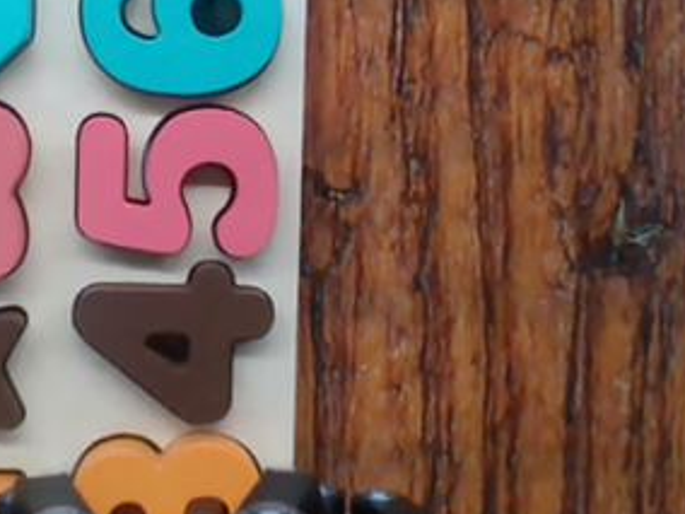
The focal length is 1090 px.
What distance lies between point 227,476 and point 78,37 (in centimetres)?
10.8

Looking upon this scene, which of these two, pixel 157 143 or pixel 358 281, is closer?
pixel 157 143

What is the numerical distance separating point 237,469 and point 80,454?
37 millimetres

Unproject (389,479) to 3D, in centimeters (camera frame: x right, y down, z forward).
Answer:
(1.1, 5.5, 27.8)

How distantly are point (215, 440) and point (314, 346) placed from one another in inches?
1.36

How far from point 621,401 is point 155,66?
14.1 centimetres

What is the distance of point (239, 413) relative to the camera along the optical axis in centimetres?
26.1

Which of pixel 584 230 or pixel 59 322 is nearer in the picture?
pixel 59 322

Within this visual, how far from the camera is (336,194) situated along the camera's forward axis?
269 millimetres

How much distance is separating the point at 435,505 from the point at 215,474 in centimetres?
5.8

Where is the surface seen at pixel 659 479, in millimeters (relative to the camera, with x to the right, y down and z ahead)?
(77, 54, 288)

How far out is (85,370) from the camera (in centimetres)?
25.4

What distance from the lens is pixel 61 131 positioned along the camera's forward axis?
0.247m

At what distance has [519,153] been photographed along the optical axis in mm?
275

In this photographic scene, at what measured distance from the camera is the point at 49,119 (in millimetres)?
246

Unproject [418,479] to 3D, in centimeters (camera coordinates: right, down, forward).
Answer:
(1.8, 5.4, 27.9)

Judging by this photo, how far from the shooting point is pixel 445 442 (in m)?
0.279

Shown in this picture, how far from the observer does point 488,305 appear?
0.910ft

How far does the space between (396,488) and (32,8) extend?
14.6 cm

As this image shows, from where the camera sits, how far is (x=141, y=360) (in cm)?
25.1
